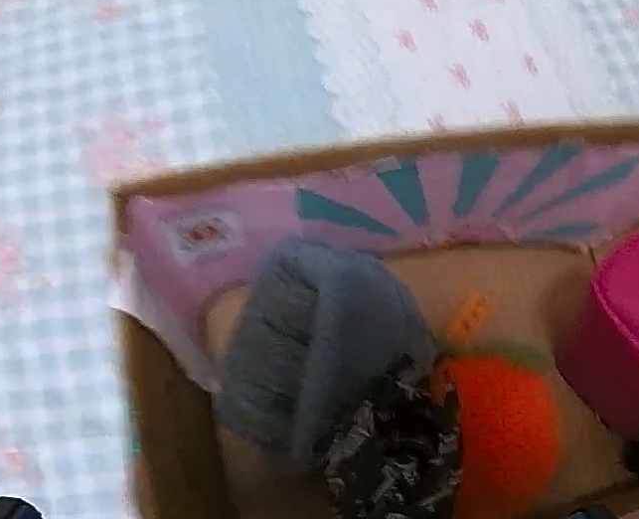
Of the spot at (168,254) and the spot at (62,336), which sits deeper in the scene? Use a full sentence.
From the camera's viewpoint, the farther of the spot at (168,254) and the spot at (62,336) is the spot at (62,336).
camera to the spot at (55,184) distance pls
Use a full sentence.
From the viewpoint of this photo, the spot at (55,184) is 30.4 centimetres away.
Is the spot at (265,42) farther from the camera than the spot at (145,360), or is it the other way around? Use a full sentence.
When the spot at (265,42) and the spot at (145,360) are compared by camera distance, the farther is the spot at (265,42).
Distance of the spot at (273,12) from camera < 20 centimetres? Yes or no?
no
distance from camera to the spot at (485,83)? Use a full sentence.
From the lens, the spot at (485,83) is about 33.6 centimetres away.
